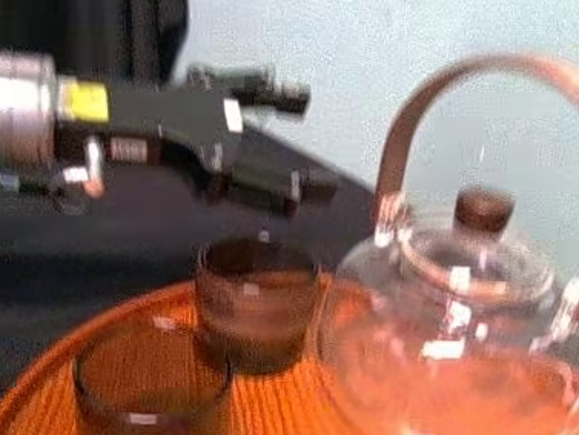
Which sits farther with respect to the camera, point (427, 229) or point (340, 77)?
point (340, 77)

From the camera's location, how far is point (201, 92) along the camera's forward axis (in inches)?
13.70

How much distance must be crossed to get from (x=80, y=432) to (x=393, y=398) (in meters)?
0.143

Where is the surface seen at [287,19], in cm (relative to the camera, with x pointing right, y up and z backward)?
(-0.2, 23.6, -74.9)

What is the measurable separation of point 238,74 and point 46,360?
0.201 metres

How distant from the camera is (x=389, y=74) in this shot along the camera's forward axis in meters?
0.627

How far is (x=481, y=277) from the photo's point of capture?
0.921ft

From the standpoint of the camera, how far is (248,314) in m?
0.317

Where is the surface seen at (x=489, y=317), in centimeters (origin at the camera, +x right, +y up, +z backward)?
(9.1, -4.6, -27.5)

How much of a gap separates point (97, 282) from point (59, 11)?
0.648 m

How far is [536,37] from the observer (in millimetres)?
495

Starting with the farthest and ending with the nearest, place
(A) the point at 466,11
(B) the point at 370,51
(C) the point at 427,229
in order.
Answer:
(B) the point at 370,51 → (A) the point at 466,11 → (C) the point at 427,229

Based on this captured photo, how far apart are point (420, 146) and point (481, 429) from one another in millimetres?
375

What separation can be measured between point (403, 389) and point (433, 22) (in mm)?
398

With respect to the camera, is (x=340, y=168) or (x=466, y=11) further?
(x=340, y=168)

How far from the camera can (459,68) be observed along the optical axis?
11.49 inches

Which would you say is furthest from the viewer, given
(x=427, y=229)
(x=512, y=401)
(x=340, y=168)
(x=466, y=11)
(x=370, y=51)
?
(x=340, y=168)

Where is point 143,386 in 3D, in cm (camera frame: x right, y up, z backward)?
(-7.0, -8.1, -28.3)

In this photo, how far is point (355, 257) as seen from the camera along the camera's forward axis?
0.328m

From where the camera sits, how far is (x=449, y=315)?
27.9cm

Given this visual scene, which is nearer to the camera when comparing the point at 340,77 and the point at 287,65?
the point at 340,77

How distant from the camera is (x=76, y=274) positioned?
42.8 centimetres

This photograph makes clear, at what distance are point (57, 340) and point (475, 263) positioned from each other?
0.797ft
